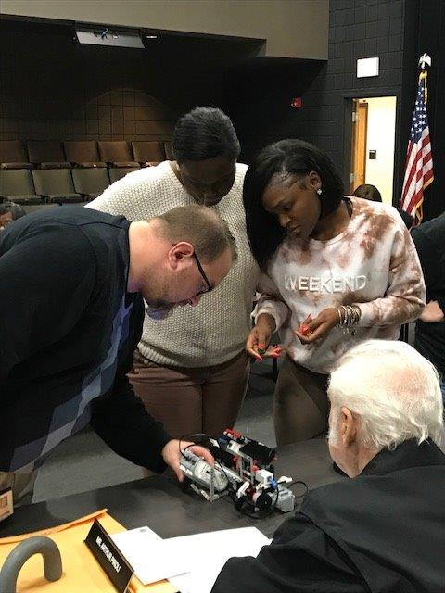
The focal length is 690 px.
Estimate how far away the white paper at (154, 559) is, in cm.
129.3
